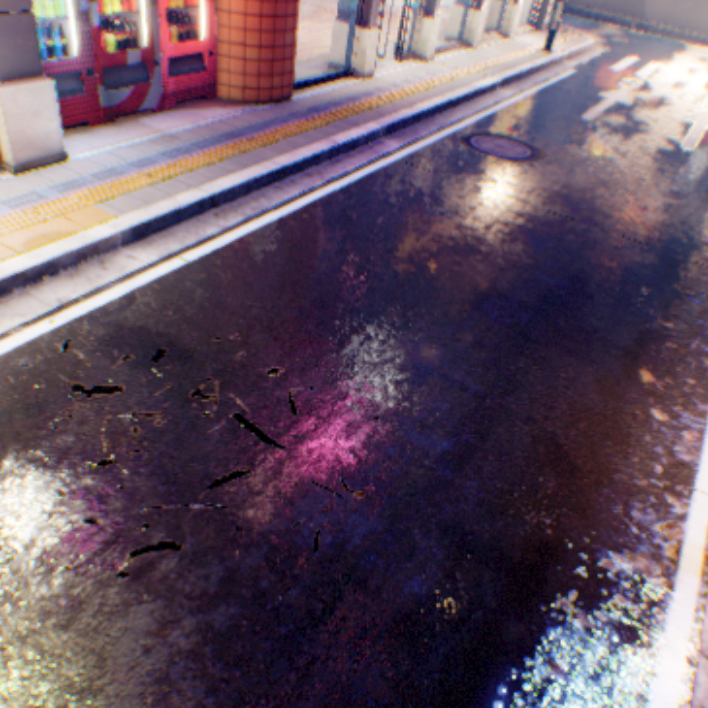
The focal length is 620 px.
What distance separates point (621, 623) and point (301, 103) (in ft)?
31.3

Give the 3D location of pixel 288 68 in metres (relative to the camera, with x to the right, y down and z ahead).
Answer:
(-1.05, -4.44, 10.46)

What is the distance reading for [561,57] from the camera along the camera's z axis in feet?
60.2

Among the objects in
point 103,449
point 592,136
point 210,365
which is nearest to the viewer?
point 103,449

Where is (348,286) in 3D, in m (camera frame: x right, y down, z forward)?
(-0.06, -0.65, 6.51)

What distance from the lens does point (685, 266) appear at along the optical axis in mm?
8173

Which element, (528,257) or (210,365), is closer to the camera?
(210,365)

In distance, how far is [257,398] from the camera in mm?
4846

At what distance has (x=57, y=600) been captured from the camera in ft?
10.6

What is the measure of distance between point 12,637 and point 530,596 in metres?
2.91

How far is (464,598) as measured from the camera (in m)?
3.60

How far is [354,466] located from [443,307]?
8.43 feet

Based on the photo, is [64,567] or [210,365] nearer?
[64,567]

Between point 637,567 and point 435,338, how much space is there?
8.93 ft

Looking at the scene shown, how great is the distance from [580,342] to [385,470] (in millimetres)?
2916

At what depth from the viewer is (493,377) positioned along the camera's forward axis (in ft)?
18.2

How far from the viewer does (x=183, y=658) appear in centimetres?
306

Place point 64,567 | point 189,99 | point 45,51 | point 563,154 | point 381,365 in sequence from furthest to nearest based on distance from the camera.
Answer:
point 563,154 → point 189,99 → point 45,51 → point 381,365 → point 64,567

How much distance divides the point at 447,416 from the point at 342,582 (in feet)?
6.08

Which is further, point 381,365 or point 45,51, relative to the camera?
point 45,51

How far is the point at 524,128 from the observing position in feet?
40.8

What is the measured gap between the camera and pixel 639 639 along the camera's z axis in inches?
139

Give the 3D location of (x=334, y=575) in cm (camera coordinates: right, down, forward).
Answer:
(-12, 135, 361)
